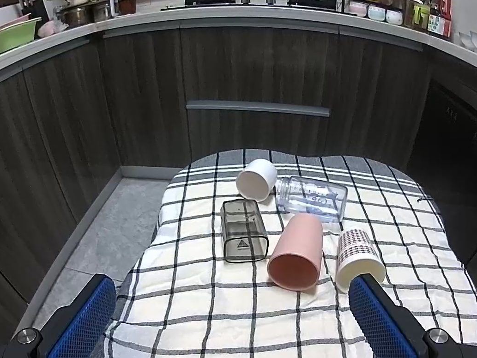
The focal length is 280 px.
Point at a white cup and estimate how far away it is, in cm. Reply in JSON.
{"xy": [257, 179], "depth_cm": 51.0}
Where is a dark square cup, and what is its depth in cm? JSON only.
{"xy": [243, 231], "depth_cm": 47.6}
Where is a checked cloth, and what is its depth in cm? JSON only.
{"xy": [259, 344], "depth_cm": 32.0}
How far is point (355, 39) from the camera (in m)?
0.844
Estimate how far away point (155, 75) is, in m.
1.050
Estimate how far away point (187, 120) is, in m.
1.163
